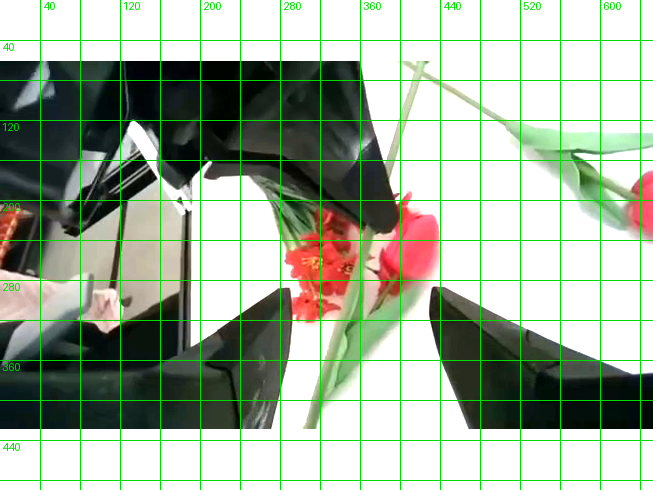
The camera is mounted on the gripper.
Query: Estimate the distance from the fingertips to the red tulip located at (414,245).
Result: roughly 12.1 cm
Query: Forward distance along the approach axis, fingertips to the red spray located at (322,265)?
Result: roughly 11.3 cm
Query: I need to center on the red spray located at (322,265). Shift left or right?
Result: left
